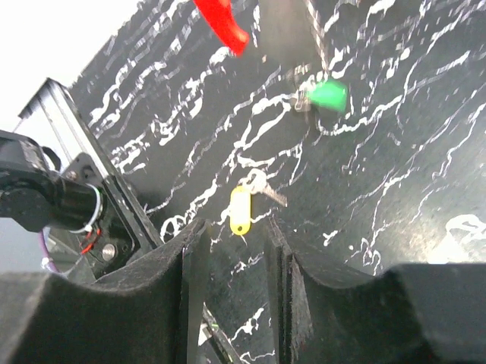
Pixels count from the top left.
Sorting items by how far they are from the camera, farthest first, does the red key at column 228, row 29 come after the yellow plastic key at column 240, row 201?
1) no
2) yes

2

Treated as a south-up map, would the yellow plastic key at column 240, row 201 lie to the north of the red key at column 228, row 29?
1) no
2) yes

2

